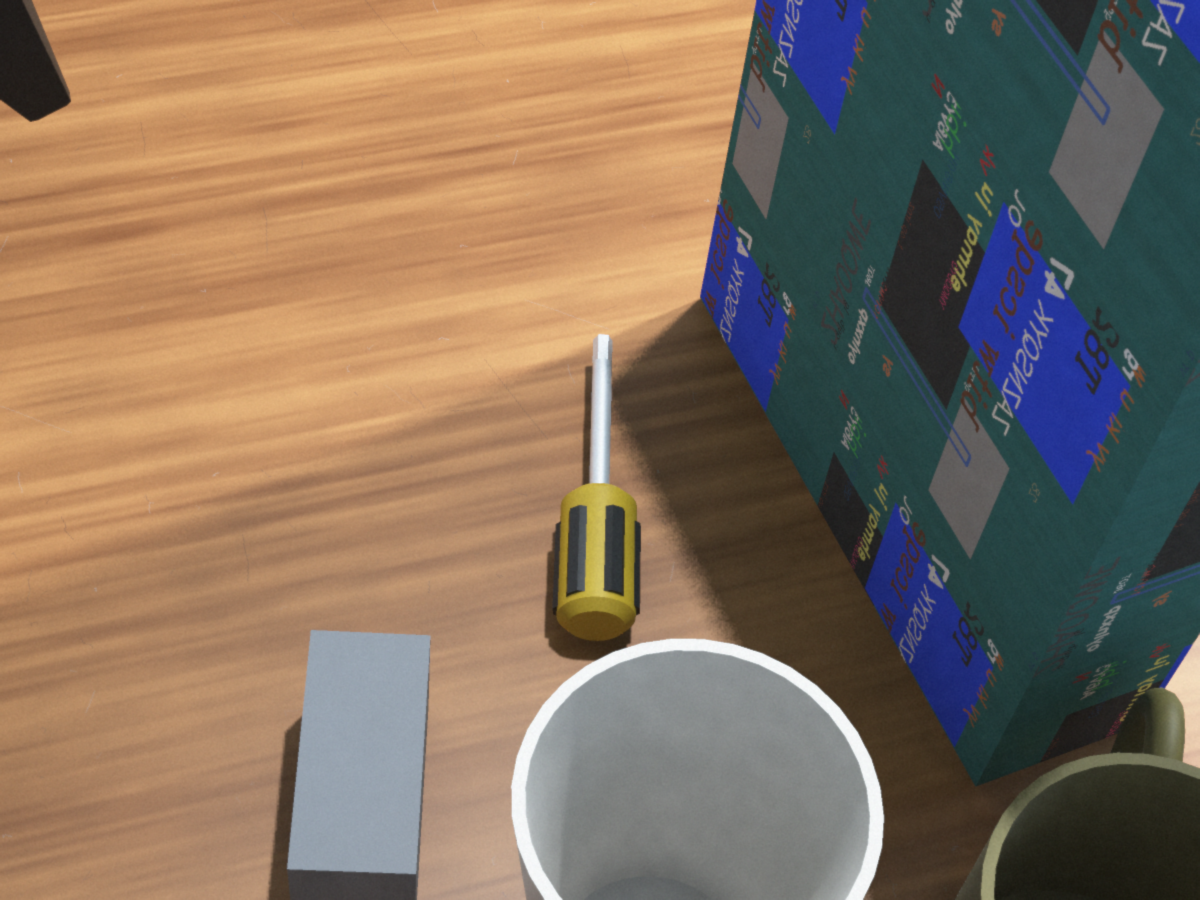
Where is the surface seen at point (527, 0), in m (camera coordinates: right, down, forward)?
(-0.027, -0.165, 0.754)

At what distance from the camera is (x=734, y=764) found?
20.08 inches

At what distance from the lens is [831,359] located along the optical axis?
0.593 metres

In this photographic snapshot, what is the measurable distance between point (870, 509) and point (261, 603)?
17.9 centimetres

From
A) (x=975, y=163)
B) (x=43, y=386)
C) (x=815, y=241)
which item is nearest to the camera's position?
(x=975, y=163)

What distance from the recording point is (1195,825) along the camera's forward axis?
515mm

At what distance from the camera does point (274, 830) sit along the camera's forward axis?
0.559 metres

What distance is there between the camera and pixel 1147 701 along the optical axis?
0.531 metres

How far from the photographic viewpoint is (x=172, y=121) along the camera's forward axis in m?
0.706

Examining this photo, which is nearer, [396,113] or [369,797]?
[369,797]

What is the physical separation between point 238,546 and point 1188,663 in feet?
0.935

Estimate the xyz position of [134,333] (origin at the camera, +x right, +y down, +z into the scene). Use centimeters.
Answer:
(-14.8, -3.7, 65.2)

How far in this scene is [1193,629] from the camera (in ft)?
1.809

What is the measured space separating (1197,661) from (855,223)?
176 millimetres

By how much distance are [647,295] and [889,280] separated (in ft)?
0.485

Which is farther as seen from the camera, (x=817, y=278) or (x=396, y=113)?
(x=396, y=113)

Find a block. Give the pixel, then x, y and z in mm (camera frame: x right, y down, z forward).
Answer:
[360,768], at (-61, 82, 528)

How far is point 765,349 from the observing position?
638 millimetres

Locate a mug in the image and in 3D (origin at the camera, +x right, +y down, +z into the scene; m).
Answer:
(1104,821), at (0.129, 0.095, 0.527)
